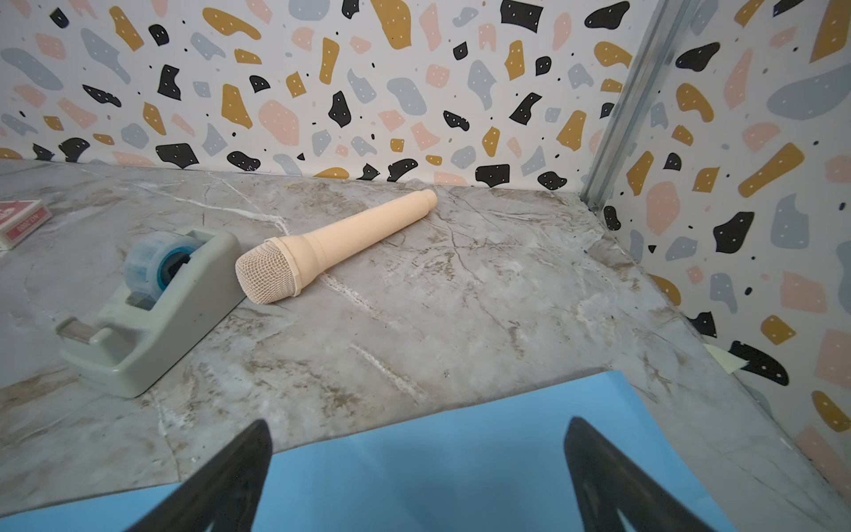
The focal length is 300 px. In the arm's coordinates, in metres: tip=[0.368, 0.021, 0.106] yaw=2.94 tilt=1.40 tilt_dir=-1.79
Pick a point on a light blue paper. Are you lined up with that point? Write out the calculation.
Light blue paper: pixel (460, 464)
Going straight down, the gripper lands at: (403, 530)
Error right in the picture ≈ 0.033 m
Error up in the picture ≈ 0.029 m
Picture right, in the arm's axes = (cos(yaw), sin(yaw)) = (cos(2.94), sin(2.94)) = (-0.980, 0.200)
Picture up, in the arm's axes = (-sin(yaw), cos(yaw)) = (-0.200, -0.980)
Move = error right * picture right + error up * picture up = 0.033 * (-0.980, 0.200) + 0.029 * (-0.200, -0.980) = (-0.038, -0.022) m
New position = tip + move = (0.368, 0.021) + (-0.038, -0.022) = (0.330, -0.001) m
Length of the move = sqrt((-0.038)^2 + (-0.022)^2) = 0.044 m
Lined up (within 0.02 m)? 0.044 >= 0.02, so no
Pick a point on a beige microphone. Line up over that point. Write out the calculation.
Beige microphone: pixel (340, 244)
Going straight down, the gripper lands at: (403, 530)
Error right in the picture ≈ -0.065 m
Error up in the picture ≈ 0.188 m
Picture right, in the arm's axes = (cos(yaw), sin(yaw)) = (cos(2.94), sin(2.94)) = (-0.980, 0.200)
Picture up, in the arm's axes = (-sin(yaw), cos(yaw)) = (-0.200, -0.980)
Move = error right * picture right + error up * picture up = -0.065 * (-0.980, 0.200) + 0.188 * (-0.200, -0.980) = (0.026, -0.197) m
New position = tip + move = (0.368, 0.021) + (0.026, -0.197) = (0.394, -0.176) m
Length of the move = sqrt(0.026^2 + (-0.197)^2) = 0.199 m
Lined up before the move (within 0.02 m)? 0.199 >= 0.02, so no
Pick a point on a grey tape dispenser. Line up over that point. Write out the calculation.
Grey tape dispenser: pixel (152, 313)
Going straight down, the gripper lands at: (403, 530)
Error right in the picture ≈ -0.171 m
Error up in the picture ≈ 0.098 m
Picture right, in the arm's axes = (cos(yaw), sin(yaw)) = (cos(2.94), sin(2.94)) = (-0.980, 0.200)
Picture up, in the arm's axes = (-sin(yaw), cos(yaw)) = (-0.200, -0.980)
Move = error right * picture right + error up * picture up = -0.171 * (-0.980, 0.200) + 0.098 * (-0.200, -0.980) = (0.148, -0.130) m
New position = tip + move = (0.368, 0.021) + (0.148, -0.130) = (0.516, -0.109) m
Length of the move = sqrt(0.148^2 + (-0.130)^2) = 0.197 m
Lined up before the move (within 0.02 m)? 0.197 >= 0.02, so no
